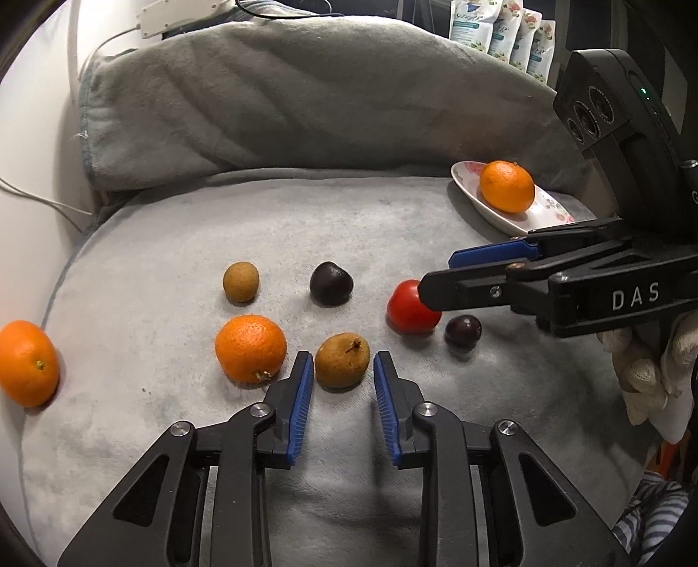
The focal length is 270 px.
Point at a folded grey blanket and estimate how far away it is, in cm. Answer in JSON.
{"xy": [305, 100], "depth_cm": 22.0}
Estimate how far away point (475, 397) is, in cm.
13.1
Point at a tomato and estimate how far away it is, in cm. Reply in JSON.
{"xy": [408, 314], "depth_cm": 14.9}
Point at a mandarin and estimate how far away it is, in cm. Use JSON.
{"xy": [251, 346], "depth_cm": 11.7}
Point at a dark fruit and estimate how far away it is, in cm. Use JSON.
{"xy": [331, 284], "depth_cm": 16.4}
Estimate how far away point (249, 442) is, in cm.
6.3
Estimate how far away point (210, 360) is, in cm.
13.7
